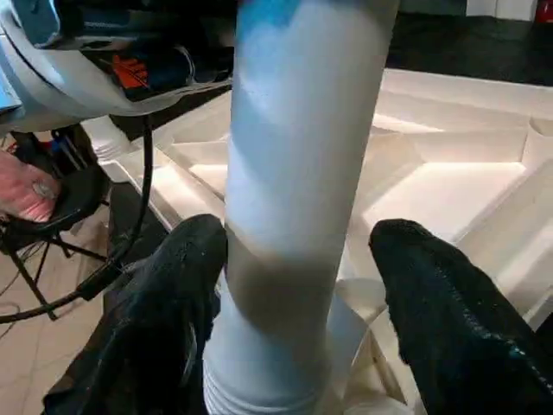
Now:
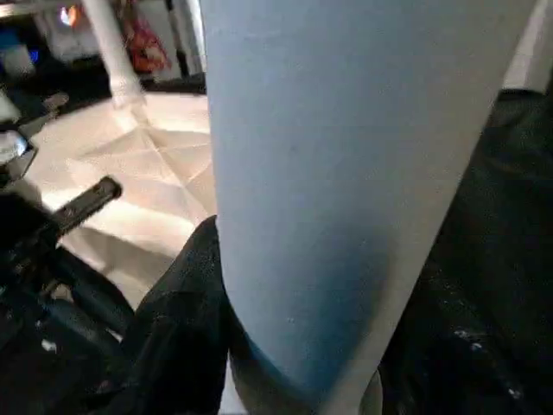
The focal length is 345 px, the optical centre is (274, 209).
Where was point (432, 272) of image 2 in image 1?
on the gripper
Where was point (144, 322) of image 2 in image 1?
on the gripper
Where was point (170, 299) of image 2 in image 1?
on the gripper
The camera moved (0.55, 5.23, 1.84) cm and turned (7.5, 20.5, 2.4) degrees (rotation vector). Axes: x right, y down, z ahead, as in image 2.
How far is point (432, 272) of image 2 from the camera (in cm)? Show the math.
In image 1: it moves with the camera, so can't triangulate
Depth ≈ 7.6 cm
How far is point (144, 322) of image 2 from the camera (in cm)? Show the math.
In image 1: it moves with the camera, so can't triangulate
Depth ≈ 6.2 cm
